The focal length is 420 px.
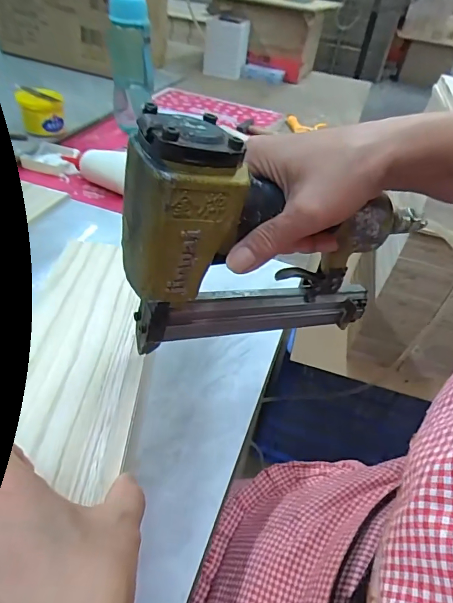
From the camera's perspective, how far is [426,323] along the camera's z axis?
73.5cm

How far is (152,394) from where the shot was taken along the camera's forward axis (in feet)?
1.237

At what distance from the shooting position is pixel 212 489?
318 mm

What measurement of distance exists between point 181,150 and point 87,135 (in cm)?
74.7

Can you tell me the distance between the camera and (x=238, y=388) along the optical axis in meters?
0.393

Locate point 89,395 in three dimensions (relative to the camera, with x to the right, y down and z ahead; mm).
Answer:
(-97, 67, 295)

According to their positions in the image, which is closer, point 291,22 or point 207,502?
point 207,502

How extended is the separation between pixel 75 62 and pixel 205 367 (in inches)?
42.81

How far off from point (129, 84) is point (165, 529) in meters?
0.847

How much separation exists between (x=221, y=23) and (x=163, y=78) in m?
0.255

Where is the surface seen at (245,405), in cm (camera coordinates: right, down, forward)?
(1.7, 9.4, 37.9)

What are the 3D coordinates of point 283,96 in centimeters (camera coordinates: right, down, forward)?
(18.4, -66.4, 134.7)

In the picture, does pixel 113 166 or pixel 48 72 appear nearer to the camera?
pixel 113 166

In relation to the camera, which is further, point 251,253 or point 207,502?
point 207,502

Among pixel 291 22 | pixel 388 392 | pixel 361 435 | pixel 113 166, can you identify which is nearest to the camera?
pixel 113 166

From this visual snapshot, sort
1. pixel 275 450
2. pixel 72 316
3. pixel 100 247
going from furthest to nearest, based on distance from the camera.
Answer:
pixel 275 450 → pixel 100 247 → pixel 72 316

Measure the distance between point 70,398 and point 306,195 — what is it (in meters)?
0.209

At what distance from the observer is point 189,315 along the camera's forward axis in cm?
30.6

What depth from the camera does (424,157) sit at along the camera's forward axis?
0.252 m

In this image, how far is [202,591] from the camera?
0.342m

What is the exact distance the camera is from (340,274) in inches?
13.57

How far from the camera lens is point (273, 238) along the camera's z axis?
0.844 ft

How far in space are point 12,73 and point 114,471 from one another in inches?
47.58
